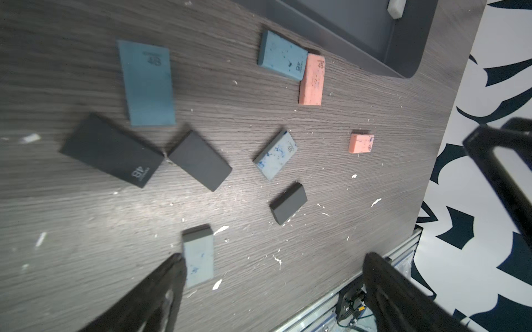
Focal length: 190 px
**Question:** Taking image rows numbered from the bottom, is the row of the dark grey eraser near [289, 203] minus the row of the black eraser near [98, 144] negative or positive?
**Answer:** Negative.

**Question:** Viewed upside down, would the black eraser near [98, 144] look higher in the photo than the dark grey eraser near [289, 203]?
**Answer:** No.

**Question:** To put the black eraser near [98, 144] on the opposite side of the dark grey eraser near [289, 203] in the camera's view, should it be moved right or left?
**Answer:** Right.

**Question:** If someone at the camera is told to take the rightmost of the two, which do they pick, the dark grey eraser near [289, 203] or the black eraser near [98, 144]?
**Answer:** The dark grey eraser.

